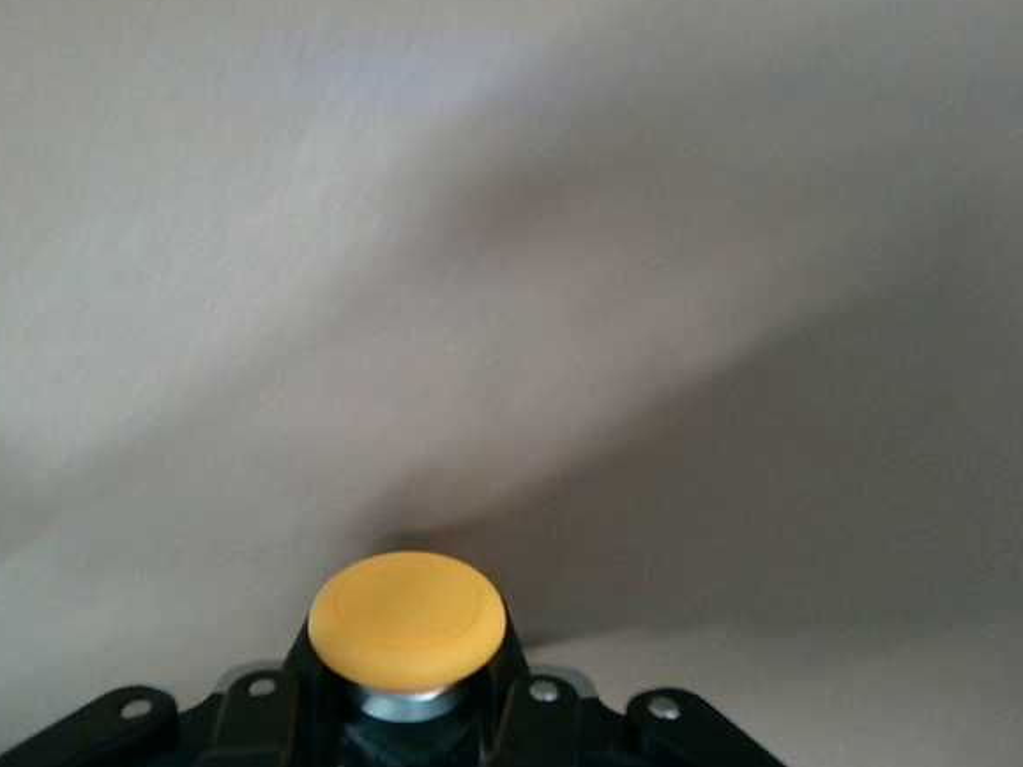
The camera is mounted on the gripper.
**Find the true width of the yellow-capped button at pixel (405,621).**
roughly 3.7 cm

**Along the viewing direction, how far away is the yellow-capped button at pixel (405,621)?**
roughly 12.8 cm

